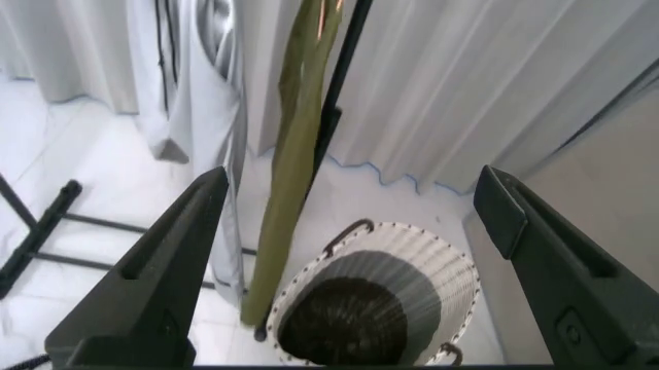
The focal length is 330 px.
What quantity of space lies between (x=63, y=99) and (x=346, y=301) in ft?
4.588

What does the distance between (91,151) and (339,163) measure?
1.031 meters

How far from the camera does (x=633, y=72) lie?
1.144 m

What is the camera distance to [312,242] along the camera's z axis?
1.316 meters

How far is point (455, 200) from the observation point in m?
1.690

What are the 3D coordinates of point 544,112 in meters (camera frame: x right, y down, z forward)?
(0.846, -0.283, 1.304)

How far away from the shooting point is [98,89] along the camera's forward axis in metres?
1.382

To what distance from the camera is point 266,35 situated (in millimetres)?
1115

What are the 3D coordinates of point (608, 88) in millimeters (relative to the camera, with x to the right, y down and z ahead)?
(1011, -346, 1200)

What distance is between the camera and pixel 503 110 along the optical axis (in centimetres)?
131.7

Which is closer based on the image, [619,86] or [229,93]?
[229,93]

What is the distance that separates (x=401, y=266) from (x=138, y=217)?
2.974ft

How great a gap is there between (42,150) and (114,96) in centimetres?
32.6

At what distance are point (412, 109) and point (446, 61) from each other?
8.99 inches

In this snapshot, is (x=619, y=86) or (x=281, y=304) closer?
(x=281, y=304)

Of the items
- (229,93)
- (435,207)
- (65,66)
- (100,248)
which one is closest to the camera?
(229,93)

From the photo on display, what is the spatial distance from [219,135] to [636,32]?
133.8 cm

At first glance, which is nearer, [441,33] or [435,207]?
[441,33]

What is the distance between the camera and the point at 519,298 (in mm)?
1207

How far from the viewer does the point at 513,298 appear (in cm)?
123.5

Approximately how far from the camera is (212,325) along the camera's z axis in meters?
1.015

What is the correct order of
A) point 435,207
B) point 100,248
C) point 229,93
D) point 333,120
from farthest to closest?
point 435,207, point 100,248, point 333,120, point 229,93

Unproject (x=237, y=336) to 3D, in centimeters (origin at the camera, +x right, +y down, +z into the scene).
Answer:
(-28.0, 46.7, 101.6)
